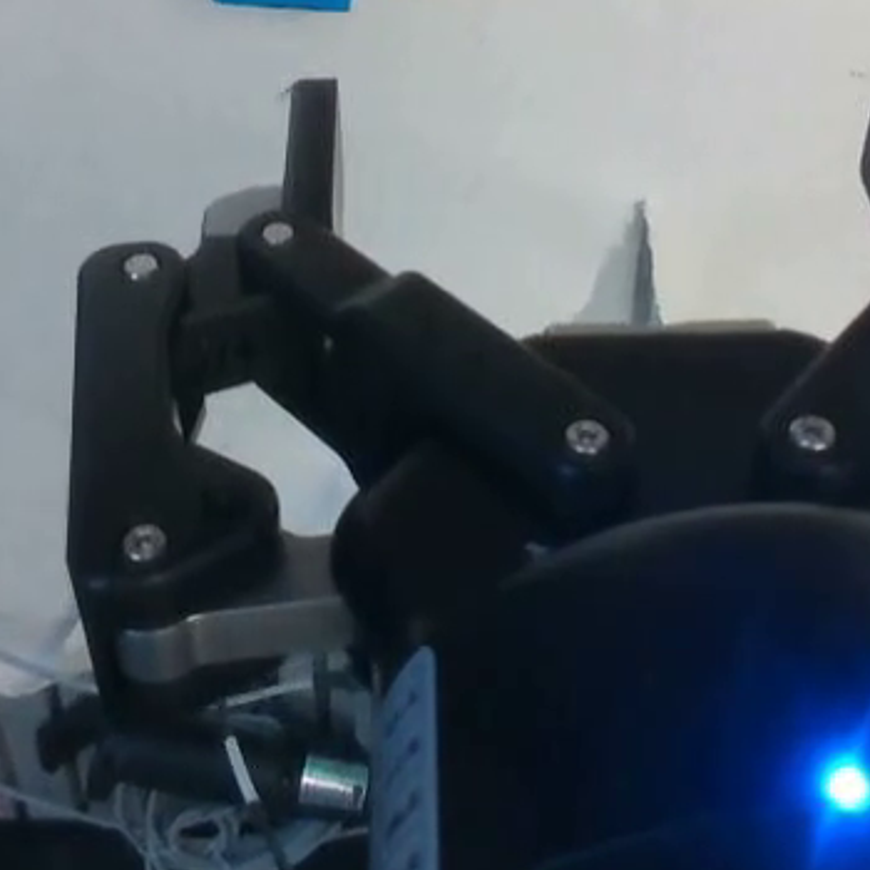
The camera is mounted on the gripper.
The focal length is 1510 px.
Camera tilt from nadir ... 45 degrees
